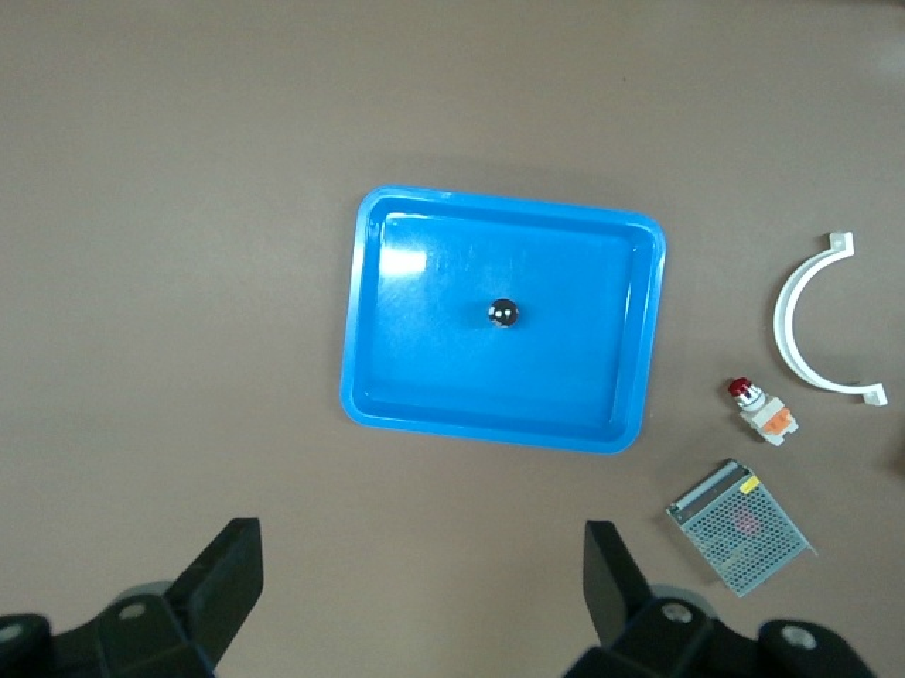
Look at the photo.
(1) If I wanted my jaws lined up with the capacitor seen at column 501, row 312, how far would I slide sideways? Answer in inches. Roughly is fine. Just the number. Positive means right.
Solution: +2
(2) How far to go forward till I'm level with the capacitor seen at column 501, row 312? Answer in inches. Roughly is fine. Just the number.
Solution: 16
